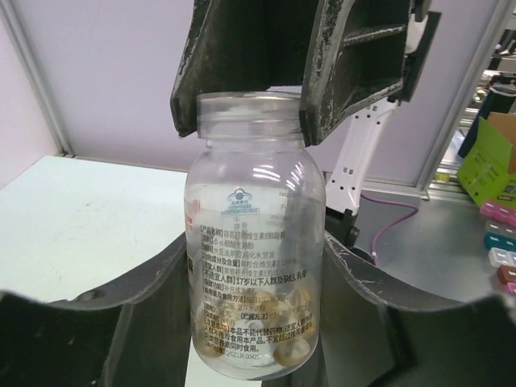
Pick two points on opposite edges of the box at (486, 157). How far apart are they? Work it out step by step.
Actual span: about 18.9 cm
Opposite edges: (486, 121), (486, 199)
Apparent span = 199 - 121 = 78 px
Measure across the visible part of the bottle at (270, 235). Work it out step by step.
Actual span: about 4.9 cm
Opposite edges: (186, 235), (323, 235)
Apparent span = 323 - 186 = 137 px
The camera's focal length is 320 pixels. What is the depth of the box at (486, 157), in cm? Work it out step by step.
Depth = focal length * actual span / apparent span = 320 * 18.9 / 78 = 77.5 cm
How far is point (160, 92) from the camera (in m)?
0.773
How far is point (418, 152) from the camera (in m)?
0.808
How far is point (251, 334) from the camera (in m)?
0.108
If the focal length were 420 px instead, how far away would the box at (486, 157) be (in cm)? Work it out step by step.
Depth = focal length * actual span / apparent span = 420 * 18.9 / 78 = 101.8 cm
